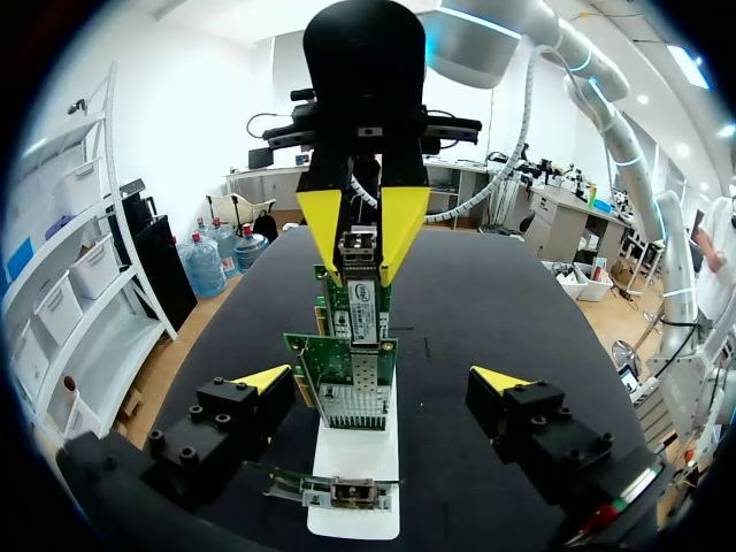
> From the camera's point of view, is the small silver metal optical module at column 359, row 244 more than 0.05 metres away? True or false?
true
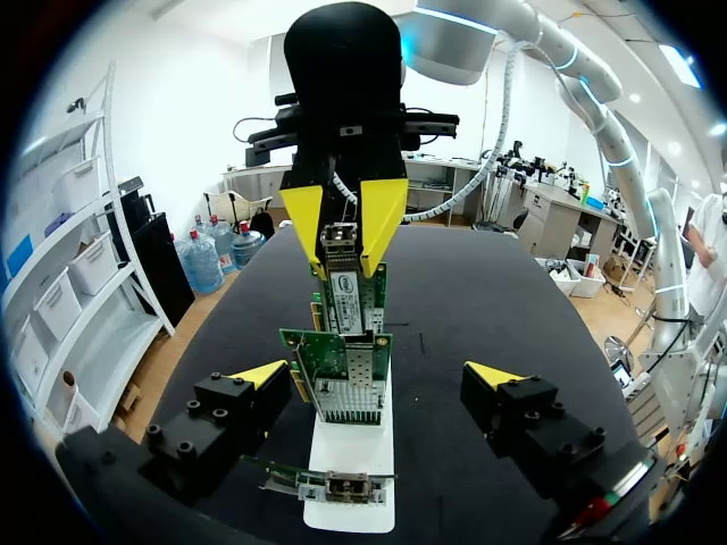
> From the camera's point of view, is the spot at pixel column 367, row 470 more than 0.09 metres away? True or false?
true
